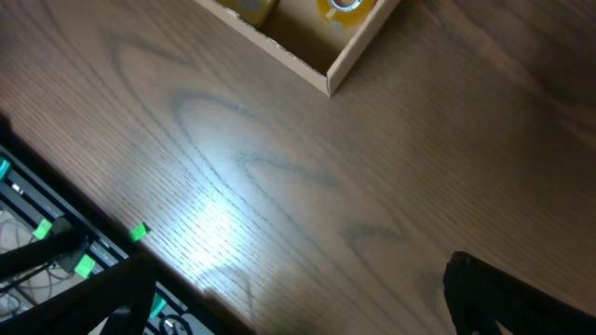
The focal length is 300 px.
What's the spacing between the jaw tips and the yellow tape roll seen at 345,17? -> 25.7 cm.
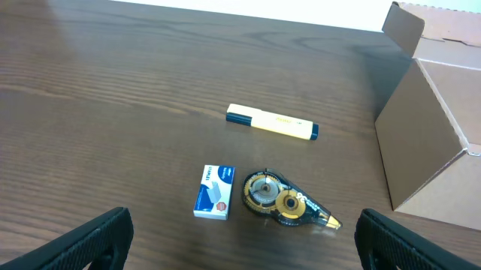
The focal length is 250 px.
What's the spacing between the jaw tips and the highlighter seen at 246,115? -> 22.1 cm.
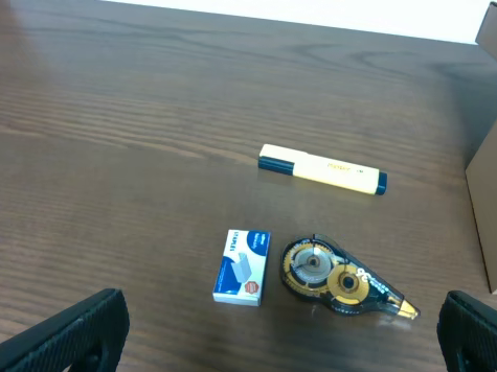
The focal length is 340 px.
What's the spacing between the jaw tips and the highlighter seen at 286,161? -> 22.1 cm.
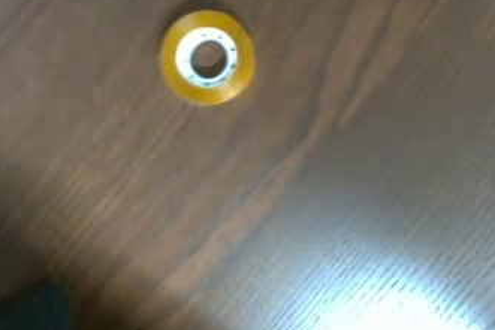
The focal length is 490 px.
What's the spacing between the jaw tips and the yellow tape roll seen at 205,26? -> 22.3 cm.
